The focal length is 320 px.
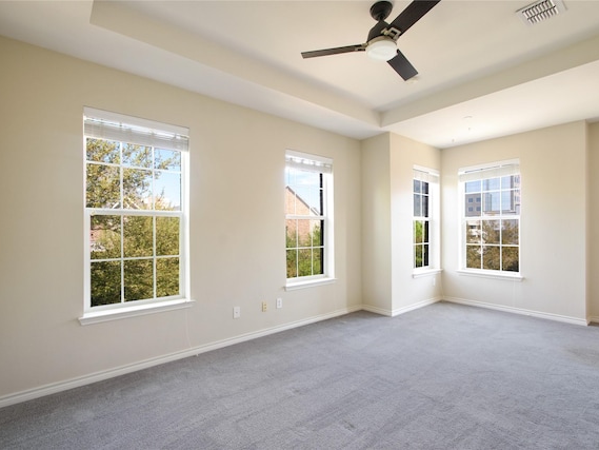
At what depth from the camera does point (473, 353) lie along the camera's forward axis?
10.4 ft

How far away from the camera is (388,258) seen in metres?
4.51

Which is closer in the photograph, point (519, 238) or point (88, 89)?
point (88, 89)

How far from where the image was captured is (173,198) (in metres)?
3.17

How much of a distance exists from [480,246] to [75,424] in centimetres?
541

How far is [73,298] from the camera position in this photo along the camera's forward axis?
252cm

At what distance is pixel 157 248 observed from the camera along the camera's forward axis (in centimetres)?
309

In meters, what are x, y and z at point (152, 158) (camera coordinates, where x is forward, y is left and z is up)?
(3.04, 1.42, 0.64)

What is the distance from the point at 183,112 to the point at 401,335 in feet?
11.2

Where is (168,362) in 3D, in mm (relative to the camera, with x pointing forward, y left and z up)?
(2964, 1223, -1284)

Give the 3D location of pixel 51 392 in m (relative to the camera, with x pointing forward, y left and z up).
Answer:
(2.41, 1.89, -1.27)

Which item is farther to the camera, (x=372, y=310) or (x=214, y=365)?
(x=372, y=310)

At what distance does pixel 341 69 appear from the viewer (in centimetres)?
313

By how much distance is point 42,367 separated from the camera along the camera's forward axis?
2.39 meters

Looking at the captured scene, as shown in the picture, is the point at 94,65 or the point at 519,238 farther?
the point at 519,238

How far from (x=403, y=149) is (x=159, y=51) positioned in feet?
11.5

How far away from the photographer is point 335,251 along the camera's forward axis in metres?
4.51

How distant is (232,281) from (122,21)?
2445 millimetres

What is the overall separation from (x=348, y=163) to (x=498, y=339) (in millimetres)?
2908

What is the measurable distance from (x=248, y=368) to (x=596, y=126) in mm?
5176

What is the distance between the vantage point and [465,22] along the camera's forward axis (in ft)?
8.03

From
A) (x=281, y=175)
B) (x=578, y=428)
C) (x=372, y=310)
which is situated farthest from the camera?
(x=372, y=310)

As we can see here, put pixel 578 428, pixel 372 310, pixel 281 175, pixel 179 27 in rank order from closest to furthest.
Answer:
pixel 578 428
pixel 179 27
pixel 281 175
pixel 372 310
